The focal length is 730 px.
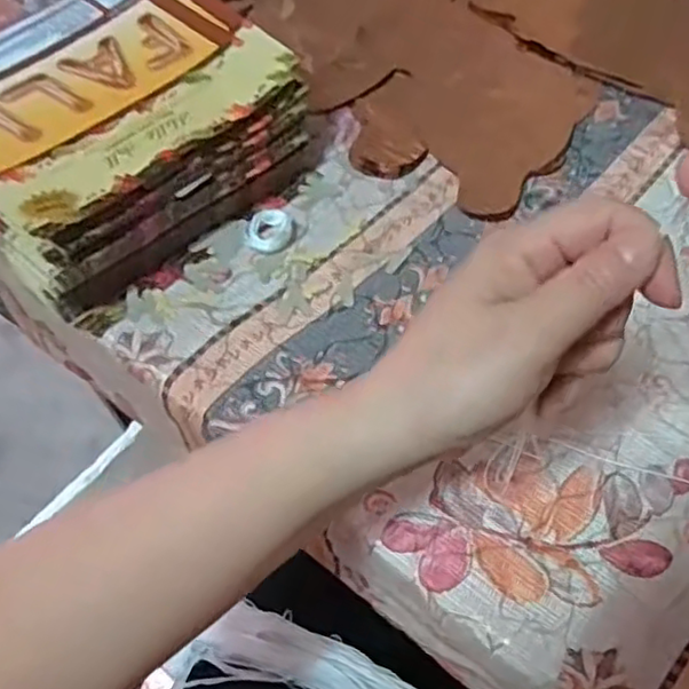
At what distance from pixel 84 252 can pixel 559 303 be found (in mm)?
293

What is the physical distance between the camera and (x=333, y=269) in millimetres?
489

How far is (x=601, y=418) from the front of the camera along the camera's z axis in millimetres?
414

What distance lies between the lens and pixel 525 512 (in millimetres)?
381

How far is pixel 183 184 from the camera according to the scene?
47.0 centimetres

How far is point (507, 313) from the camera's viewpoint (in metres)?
0.245

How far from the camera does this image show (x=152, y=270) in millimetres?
481

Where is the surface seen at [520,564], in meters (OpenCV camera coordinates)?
(0.093, 0.117, 0.362)

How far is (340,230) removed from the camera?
0.507 m

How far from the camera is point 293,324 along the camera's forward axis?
465mm

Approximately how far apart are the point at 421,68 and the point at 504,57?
0.064 m

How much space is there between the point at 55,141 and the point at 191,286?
11.0cm

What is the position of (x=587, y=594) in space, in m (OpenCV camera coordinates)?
(0.125, 0.129, 0.350)

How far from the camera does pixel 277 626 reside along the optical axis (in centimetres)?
51.7

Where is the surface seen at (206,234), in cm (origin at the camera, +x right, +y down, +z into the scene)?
(-8.6, -6.6, 50.3)
